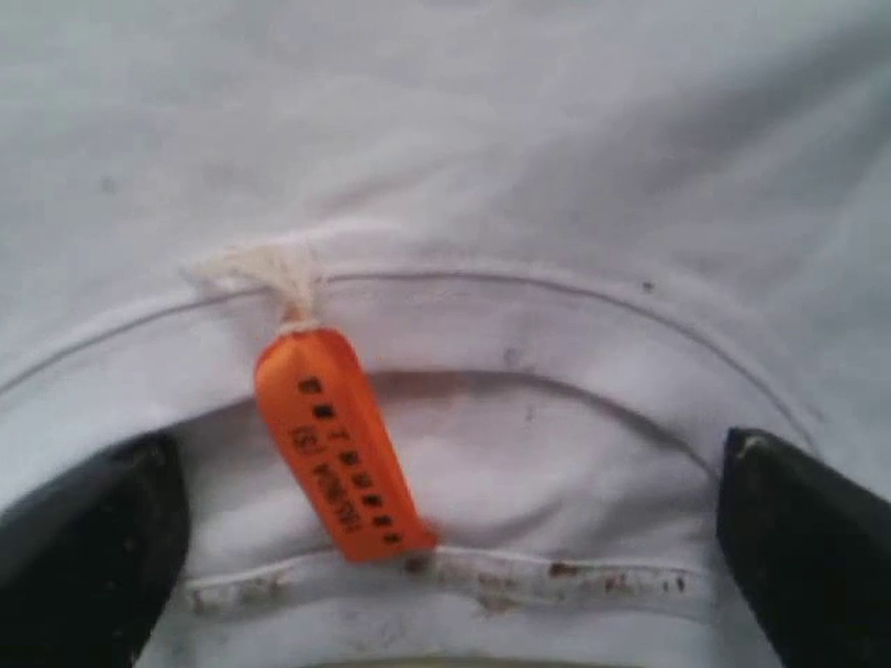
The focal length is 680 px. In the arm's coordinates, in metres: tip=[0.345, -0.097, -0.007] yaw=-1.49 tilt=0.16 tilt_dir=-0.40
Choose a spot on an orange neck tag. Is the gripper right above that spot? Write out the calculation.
Orange neck tag: at (316, 402)
Going straight down, the gripper lands at: (450, 474)
Error right in the image ≈ -0.021 m
Error up in the image ≈ 0.022 m
Image right, in the arm's axes = (cos(yaw), sin(yaw)) = (cos(-1.49), sin(-1.49)) = (0.081, -0.997)
Image up, in the arm's axes = (-sin(yaw), cos(yaw)) = (0.997, 0.081)
Move = error right × image right + error up × image up = -0.021 × (0.081, -0.997) + 0.022 × (0.997, 0.081) = (0.020, 0.023) m
Target = tip + move = (0.345, -0.097) + (0.020, 0.023) = (0.365, -0.074) m
Distance to move = √(0.020² + 0.023²) = 0.030 m
Lined up (within 0.02 m)? 0.030 ≥ 0.02, so no
